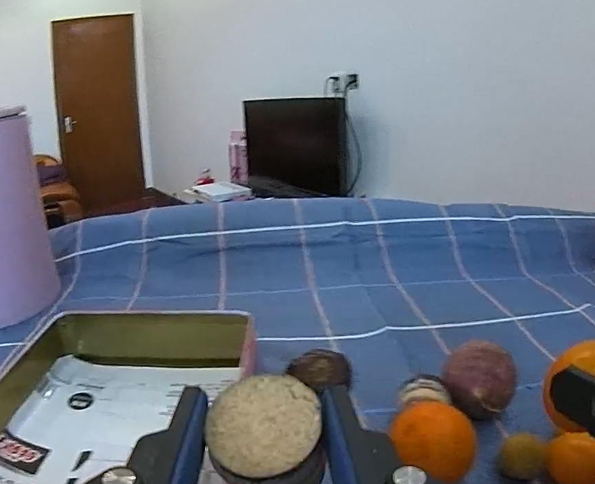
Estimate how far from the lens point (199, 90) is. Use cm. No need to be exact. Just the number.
301

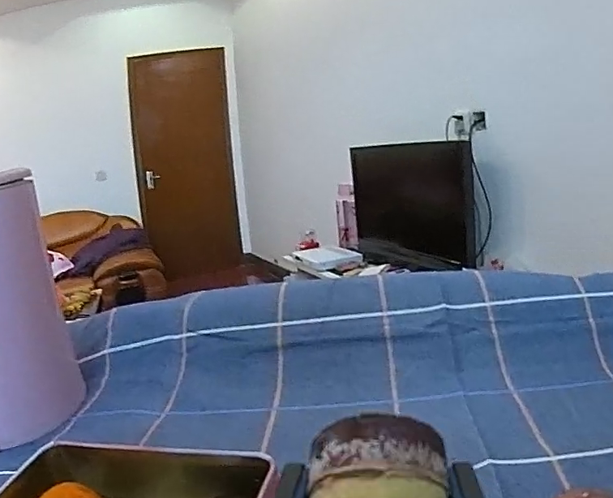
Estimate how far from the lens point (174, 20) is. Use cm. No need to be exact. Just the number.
409

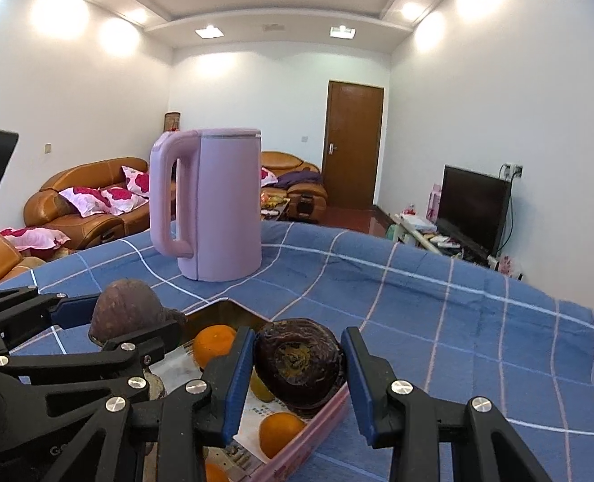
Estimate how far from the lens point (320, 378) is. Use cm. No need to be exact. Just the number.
10

